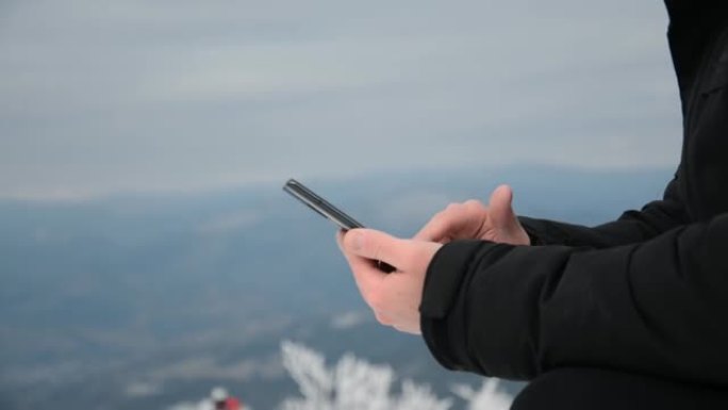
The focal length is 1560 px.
Has the smartphone got more than 3 feet of space between it and the camera? (yes/no)
yes
What is the distance between the camera and the point at x=658, y=265? Answer in a sentence.
It's 4.4 feet away.
What is the distance between the smartphone @ x=328, y=212 and the point at x=658, y=265, measured point to point? Tell me briefly.
About 1.5 feet apart.
Estimate the camera's range to the point at x=708, y=310. Tell me briefly.
Depth: 4.3 feet.
